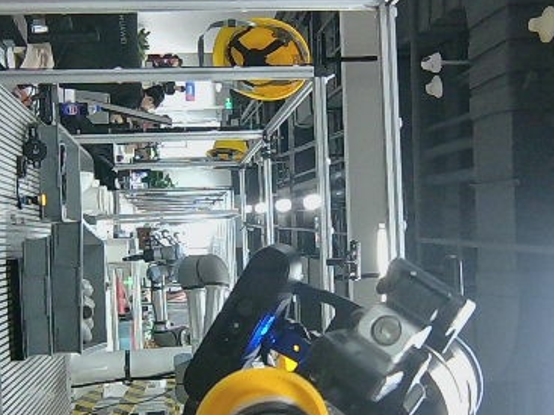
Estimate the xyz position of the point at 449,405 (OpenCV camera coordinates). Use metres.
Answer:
(0.074, 0.085, 0.303)

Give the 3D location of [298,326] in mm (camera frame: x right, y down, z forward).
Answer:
(11, 64, 377)

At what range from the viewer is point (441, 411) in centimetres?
30.5

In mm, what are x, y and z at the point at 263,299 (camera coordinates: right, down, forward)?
(-7, 46, 348)

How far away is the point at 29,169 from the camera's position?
88.15 inches

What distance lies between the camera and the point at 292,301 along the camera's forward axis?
391mm

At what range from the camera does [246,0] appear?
141.4 cm

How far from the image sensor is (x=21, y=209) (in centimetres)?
211.2

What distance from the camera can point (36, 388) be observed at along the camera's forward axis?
212.6 cm

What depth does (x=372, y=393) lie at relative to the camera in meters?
0.275

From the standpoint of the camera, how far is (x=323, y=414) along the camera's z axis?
0.665ft

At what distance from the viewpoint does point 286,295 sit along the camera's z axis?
1.166 feet
